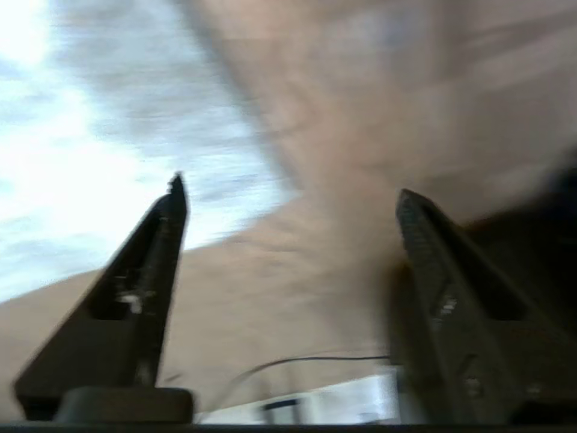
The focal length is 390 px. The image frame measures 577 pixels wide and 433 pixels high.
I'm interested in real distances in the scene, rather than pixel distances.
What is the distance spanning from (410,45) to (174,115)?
0.540 feet

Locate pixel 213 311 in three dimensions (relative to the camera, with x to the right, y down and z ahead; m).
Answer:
(-0.119, 0.149, 0.603)

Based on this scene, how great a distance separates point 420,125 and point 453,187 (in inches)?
4.76

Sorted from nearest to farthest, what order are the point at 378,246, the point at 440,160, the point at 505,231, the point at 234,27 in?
the point at 234,27 < the point at 440,160 < the point at 505,231 < the point at 378,246

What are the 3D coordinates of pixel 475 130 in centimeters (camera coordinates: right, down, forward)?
(16.5, -7.6, 35.7)

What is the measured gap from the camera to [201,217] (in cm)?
33.6

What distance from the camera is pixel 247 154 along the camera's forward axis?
304 mm

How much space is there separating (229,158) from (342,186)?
0.135 metres

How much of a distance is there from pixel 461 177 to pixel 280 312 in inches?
14.62

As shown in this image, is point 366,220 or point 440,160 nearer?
point 440,160

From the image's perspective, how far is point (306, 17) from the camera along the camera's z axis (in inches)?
9.26

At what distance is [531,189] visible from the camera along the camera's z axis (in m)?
0.441

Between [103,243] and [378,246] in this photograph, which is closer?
[103,243]

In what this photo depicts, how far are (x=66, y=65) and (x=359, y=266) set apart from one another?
1.448ft

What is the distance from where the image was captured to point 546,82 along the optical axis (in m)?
0.325

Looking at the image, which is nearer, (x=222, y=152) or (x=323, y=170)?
(x=222, y=152)

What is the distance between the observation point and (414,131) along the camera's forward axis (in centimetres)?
34.2

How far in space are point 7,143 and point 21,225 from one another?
0.103 metres

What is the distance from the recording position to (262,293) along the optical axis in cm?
57.9

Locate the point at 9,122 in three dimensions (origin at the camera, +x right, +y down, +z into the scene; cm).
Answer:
(-17.5, -5.9, 23.2)

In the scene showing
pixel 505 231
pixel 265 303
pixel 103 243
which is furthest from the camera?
pixel 265 303

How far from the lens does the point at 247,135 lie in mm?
293

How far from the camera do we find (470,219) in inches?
19.34
